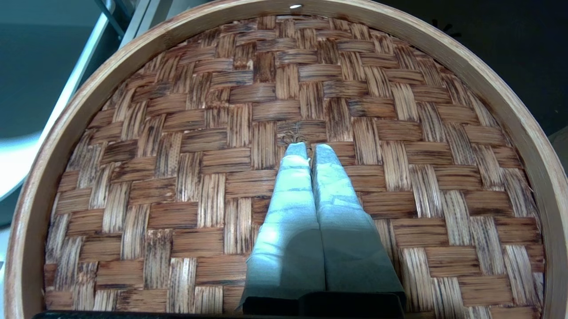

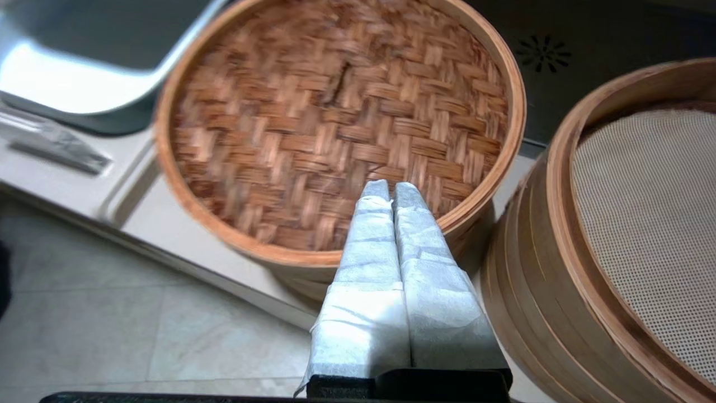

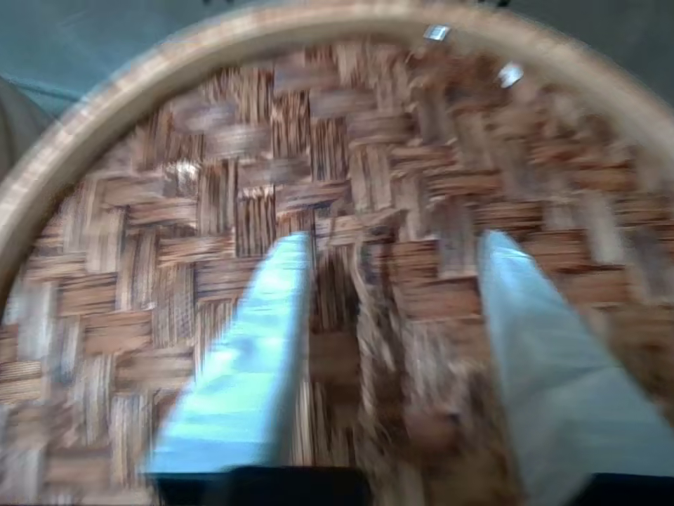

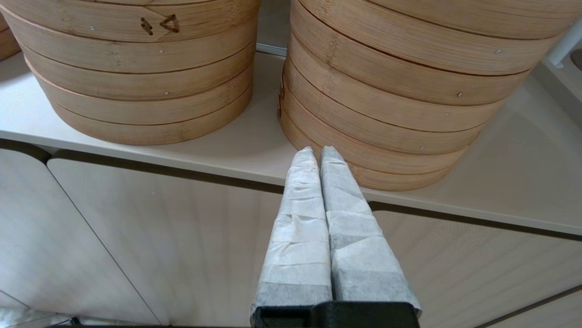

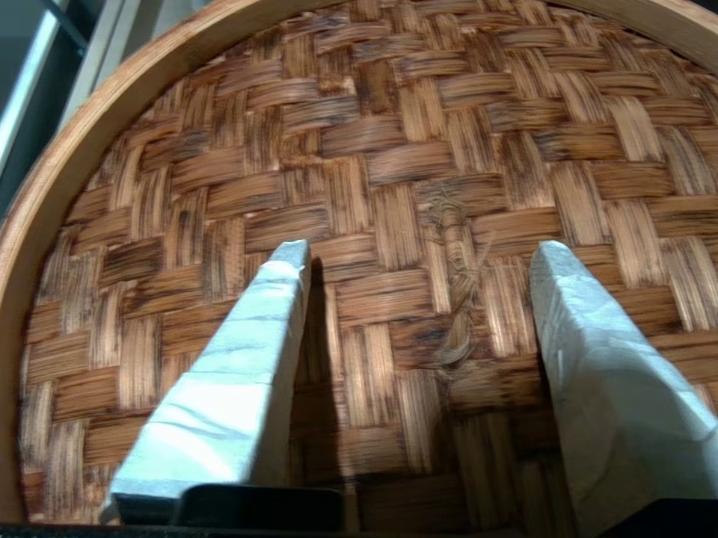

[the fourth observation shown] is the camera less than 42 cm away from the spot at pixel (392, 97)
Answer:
yes
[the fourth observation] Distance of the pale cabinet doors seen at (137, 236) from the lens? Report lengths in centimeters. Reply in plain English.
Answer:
The distance from the camera to the pale cabinet doors seen at (137, 236) is 53.1 cm.
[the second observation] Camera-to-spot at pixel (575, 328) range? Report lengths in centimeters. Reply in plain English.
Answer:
The depth at the spot at pixel (575, 328) is 21.1 cm.
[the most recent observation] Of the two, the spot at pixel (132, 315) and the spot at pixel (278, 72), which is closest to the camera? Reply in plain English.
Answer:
Of the spot at pixel (132, 315) and the spot at pixel (278, 72), the shallower in depth is the spot at pixel (132, 315).
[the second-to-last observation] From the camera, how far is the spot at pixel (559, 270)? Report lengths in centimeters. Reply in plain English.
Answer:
From the lens, the spot at pixel (559, 270) is about 49.0 cm away.
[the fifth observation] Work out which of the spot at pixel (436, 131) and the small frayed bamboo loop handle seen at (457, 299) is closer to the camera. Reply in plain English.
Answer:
Of the spot at pixel (436, 131) and the small frayed bamboo loop handle seen at (457, 299), the lower depth value goes to the small frayed bamboo loop handle seen at (457, 299).
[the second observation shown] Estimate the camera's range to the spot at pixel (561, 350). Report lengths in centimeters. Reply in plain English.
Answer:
Looking through the camera, the spot at pixel (561, 350) is about 24.0 cm away.
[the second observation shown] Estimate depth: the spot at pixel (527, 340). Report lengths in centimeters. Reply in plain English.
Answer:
From the lens, the spot at pixel (527, 340) is about 28.5 cm away.
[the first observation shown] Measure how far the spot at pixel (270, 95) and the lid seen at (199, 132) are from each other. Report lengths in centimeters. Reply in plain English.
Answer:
As the crow flies, the spot at pixel (270, 95) to the lid seen at (199, 132) is 4.5 cm.
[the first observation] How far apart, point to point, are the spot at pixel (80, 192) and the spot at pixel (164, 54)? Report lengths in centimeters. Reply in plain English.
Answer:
The spot at pixel (80, 192) and the spot at pixel (164, 54) sit about 10.0 cm from each other.
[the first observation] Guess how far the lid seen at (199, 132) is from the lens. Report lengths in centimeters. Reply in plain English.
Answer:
The lid seen at (199, 132) lies at roughly 16.2 cm from the camera.
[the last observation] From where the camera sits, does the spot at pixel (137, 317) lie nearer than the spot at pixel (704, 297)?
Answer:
no
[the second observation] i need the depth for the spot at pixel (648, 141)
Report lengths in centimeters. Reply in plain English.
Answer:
The camera is separated from the spot at pixel (648, 141) by 24.8 cm.
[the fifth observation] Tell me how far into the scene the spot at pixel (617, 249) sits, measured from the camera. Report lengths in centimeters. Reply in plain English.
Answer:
The spot at pixel (617, 249) has a depth from the camera of 13.6 cm.
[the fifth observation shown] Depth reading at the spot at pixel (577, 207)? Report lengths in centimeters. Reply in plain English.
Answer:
Looking through the camera, the spot at pixel (577, 207) is about 14.2 cm away.
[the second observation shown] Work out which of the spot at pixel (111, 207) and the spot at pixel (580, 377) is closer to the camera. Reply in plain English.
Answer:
Of the spot at pixel (111, 207) and the spot at pixel (580, 377), the lower depth value goes to the spot at pixel (580, 377).
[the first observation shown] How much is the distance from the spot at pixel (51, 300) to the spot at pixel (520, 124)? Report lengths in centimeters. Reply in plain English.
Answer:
The 3D distance between the spot at pixel (51, 300) and the spot at pixel (520, 124) comes to 25.0 cm.
